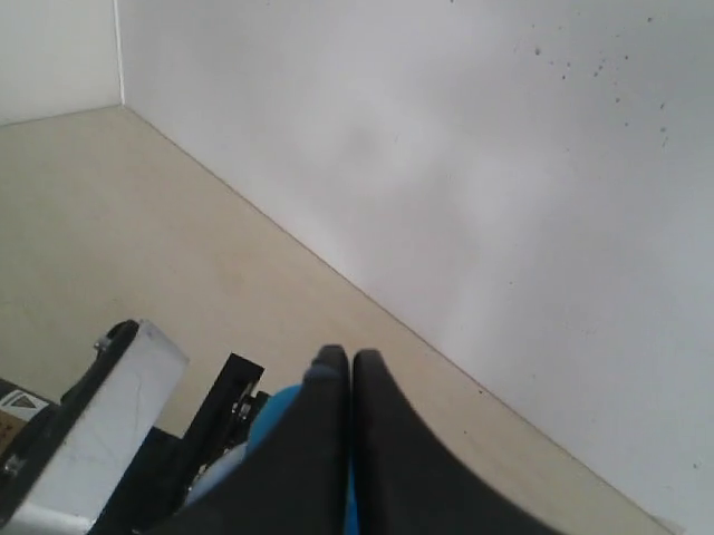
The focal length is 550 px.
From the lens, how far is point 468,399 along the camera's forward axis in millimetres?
472

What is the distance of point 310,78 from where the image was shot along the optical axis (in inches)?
19.73

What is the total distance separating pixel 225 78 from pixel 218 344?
0.955ft

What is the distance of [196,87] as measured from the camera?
0.639 m

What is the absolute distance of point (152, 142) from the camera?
0.711m

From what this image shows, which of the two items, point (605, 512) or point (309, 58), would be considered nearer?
point (605, 512)

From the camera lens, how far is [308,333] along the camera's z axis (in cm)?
49.9

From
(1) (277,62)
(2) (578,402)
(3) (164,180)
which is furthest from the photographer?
(3) (164,180)

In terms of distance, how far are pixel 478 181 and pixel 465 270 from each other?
0.084 metres

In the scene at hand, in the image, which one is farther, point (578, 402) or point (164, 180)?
point (164, 180)

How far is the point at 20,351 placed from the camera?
428 millimetres

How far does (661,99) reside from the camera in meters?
0.308

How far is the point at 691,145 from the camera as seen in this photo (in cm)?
30.7

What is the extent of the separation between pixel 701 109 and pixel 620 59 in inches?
2.00

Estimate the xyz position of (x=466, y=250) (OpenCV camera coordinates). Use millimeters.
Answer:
(92, 4, 455)

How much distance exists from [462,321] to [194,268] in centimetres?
26.0

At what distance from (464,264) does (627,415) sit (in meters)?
0.163

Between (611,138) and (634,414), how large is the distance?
0.206 meters

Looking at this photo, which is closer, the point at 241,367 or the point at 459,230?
the point at 241,367

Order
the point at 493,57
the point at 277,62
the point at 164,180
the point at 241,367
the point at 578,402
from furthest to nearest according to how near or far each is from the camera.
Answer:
1. the point at 164,180
2. the point at 277,62
3. the point at 578,402
4. the point at 493,57
5. the point at 241,367

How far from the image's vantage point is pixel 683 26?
287 millimetres

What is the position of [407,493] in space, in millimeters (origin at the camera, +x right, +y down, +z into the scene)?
(6, 30, 67)

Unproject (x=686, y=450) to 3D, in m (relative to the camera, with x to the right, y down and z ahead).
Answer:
(0.231, 0.144, 0.387)
